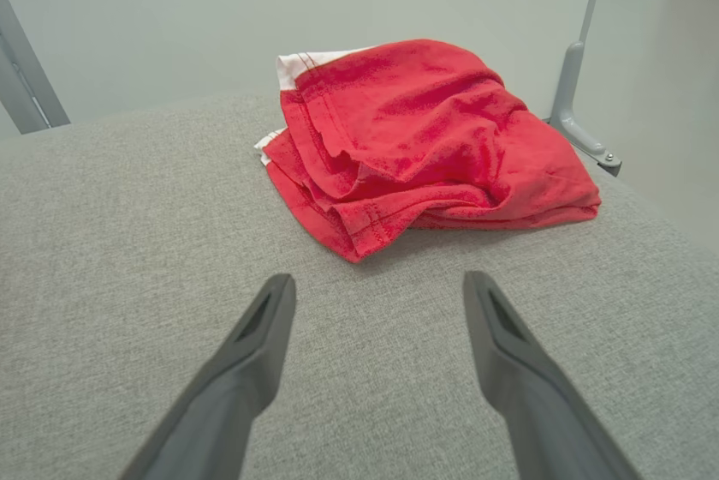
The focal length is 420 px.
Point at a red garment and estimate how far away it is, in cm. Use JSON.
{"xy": [415, 148], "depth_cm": 22.6}
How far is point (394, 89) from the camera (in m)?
0.27
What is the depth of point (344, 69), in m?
0.28
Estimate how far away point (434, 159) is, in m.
0.22
